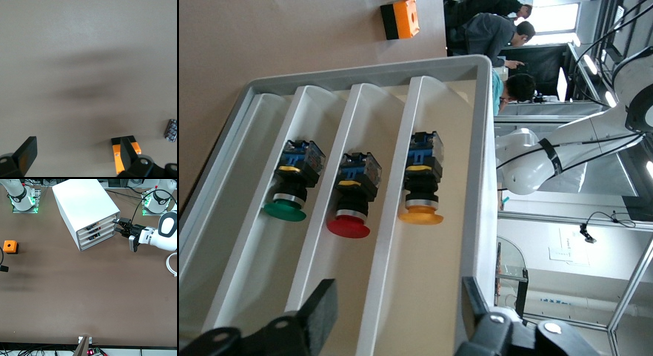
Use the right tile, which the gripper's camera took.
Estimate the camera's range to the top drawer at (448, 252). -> Maybe 237 millimeters.
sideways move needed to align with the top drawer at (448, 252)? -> 35 millimeters to the right.
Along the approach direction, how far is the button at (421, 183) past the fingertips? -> Roughly 92 millimeters.
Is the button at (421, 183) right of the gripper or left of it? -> Right, judging by the image.
